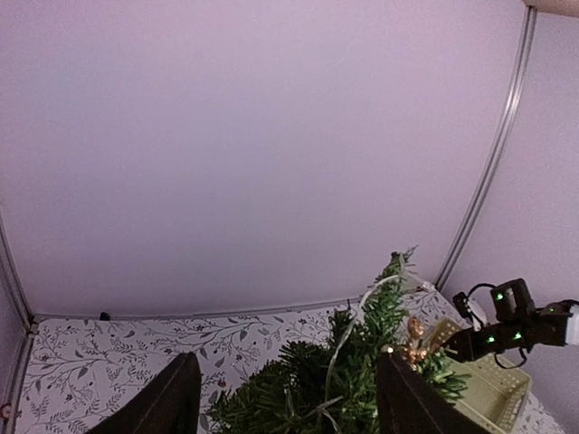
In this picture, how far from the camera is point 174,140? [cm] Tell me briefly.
Roughly 47.9 cm.
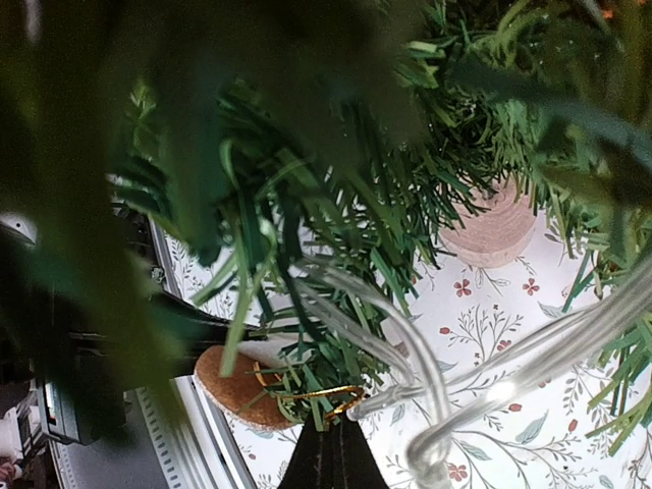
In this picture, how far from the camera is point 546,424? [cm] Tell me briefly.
Roughly 19.5 cm.
